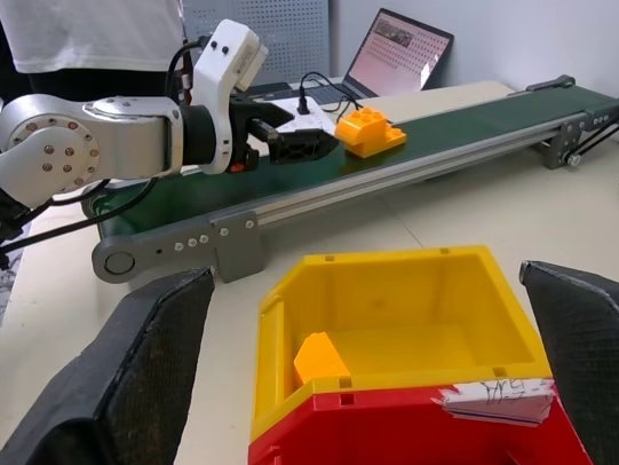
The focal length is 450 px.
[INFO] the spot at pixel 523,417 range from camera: 24 centimetres
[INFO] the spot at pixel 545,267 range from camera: 9 centimetres
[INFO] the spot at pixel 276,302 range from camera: 33 centimetres
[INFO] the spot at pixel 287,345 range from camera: 31 centimetres
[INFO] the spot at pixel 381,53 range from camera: 112 centimetres
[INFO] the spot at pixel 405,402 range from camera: 23 centimetres
